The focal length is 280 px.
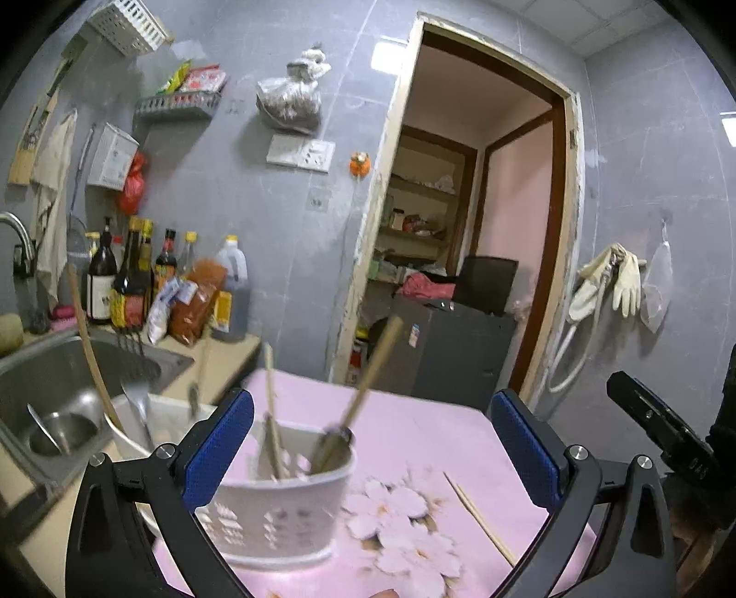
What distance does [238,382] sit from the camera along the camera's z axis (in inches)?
20.38

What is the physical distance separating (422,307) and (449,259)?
0.920 m

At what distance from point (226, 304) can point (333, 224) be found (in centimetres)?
33.3

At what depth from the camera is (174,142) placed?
1.883ft

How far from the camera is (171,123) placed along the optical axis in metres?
0.554

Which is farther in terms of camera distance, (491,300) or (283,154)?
(491,300)

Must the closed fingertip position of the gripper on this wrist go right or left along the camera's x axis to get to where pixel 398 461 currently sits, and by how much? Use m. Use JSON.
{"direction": "right", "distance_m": 0.040}

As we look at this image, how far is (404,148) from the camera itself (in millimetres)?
1941

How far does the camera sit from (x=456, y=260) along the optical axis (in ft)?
6.493

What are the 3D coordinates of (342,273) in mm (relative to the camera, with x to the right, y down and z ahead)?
(-71, -97, 727)

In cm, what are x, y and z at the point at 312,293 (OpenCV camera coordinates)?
(-15.0, -4.3, 72.4)

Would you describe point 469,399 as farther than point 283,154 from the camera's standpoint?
Yes

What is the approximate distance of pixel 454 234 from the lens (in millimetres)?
1984

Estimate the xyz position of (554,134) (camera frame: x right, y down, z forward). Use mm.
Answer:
(789, -755, 837)

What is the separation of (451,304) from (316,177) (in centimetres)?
115.8

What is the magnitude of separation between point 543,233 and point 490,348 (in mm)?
621

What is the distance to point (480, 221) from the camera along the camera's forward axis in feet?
6.009

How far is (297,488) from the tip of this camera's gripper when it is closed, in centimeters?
8.2

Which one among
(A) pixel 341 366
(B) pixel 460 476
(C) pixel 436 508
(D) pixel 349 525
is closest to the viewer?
(D) pixel 349 525

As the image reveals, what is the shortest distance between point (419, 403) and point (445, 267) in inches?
64.49

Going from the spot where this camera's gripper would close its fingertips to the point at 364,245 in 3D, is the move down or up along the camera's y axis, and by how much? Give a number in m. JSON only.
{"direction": "up", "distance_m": 0.204}

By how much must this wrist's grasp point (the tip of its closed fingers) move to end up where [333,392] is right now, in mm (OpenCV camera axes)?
(-67, 118, 377)

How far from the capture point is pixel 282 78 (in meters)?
0.521

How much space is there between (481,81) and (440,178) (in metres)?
0.870

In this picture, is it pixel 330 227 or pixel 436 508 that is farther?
pixel 330 227

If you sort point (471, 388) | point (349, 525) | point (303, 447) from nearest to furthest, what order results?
1. point (303, 447)
2. point (349, 525)
3. point (471, 388)

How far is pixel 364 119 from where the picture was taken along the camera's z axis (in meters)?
0.650
